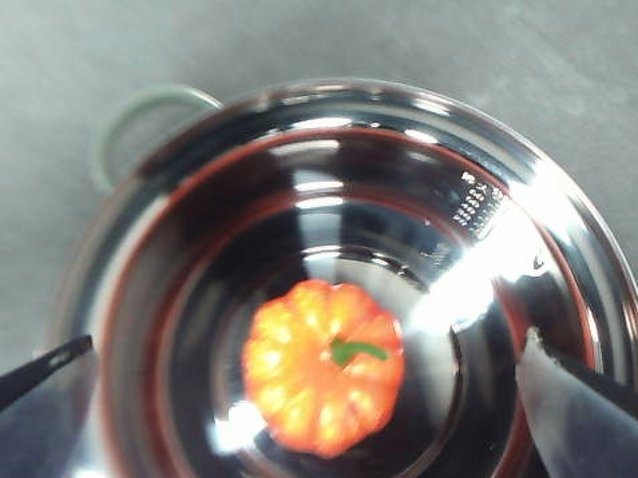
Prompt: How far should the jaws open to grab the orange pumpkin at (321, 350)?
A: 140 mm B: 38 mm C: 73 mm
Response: C: 73 mm

